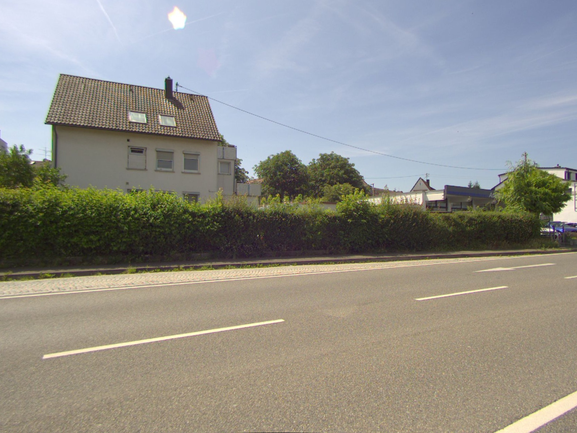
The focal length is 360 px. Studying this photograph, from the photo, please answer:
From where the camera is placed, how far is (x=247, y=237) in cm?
1363

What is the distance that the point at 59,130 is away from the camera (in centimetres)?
2236

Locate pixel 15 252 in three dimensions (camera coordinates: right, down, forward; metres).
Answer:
(-8.30, 1.04, 10.58)

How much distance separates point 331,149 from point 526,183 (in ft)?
127

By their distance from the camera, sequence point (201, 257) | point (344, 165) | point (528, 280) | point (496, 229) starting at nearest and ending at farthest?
point (528, 280), point (201, 257), point (496, 229), point (344, 165)

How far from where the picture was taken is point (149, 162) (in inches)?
972

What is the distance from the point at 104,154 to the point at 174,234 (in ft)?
47.9

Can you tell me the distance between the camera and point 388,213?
630 inches

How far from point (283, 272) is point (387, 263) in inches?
162

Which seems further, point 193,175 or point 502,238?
point 193,175

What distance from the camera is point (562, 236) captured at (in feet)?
72.9

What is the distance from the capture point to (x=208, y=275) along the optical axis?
9.12 metres

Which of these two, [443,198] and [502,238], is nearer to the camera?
[502,238]

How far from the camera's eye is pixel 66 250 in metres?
11.2

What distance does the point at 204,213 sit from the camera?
42.5 ft

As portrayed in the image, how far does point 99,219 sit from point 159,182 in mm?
14206

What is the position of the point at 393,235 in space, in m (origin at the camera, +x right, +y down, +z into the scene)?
(4.71, 0.82, 16.08)

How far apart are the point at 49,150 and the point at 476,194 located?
35.3 meters

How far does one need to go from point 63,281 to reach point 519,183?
22780mm

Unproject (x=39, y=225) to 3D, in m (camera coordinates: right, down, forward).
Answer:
(-7.67, 0.27, 10.73)

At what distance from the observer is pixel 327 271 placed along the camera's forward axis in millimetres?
10039

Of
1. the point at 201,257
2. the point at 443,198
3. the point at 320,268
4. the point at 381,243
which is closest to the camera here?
the point at 320,268

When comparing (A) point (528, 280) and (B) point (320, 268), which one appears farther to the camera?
(B) point (320, 268)
